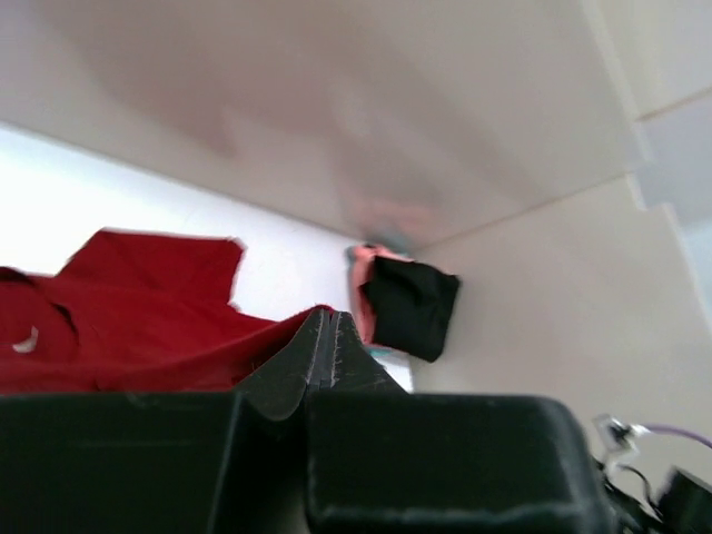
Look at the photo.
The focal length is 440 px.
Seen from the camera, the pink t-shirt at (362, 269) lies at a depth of 89.3 centimetres.
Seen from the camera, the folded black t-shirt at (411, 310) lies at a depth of 90.0 centimetres.
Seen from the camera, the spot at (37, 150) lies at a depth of 51.3 centimetres.
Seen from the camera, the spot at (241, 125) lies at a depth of 55.3 centimetres.
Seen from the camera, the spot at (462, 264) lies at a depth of 100.3 centimetres.
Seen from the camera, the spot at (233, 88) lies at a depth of 49.2 centimetres.
